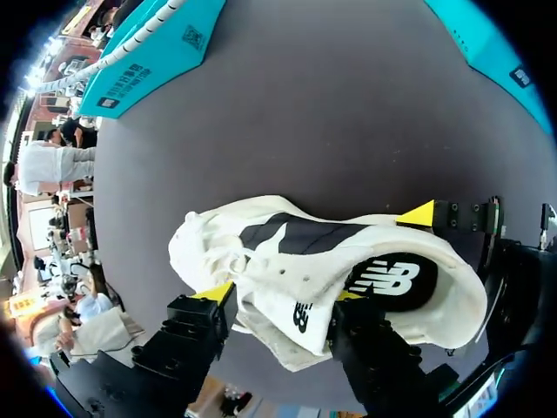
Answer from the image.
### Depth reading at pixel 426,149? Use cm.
13.2

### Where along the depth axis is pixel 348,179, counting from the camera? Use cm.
16.4

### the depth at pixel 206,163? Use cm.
21.5

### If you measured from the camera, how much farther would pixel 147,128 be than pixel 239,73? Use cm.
7.1

